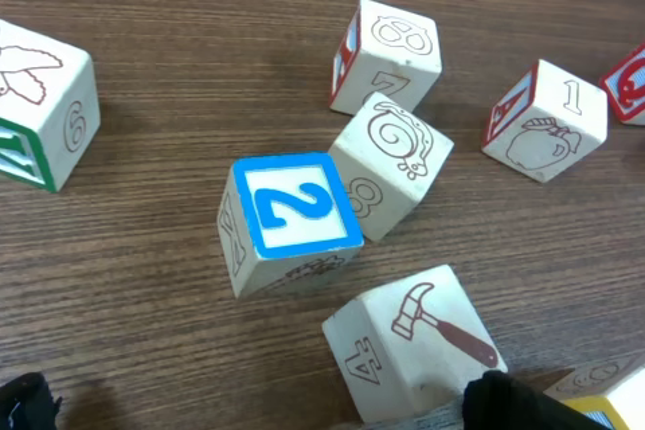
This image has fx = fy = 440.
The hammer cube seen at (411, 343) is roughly 40 millimetres across.
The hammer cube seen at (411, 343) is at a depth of 104 millimetres.
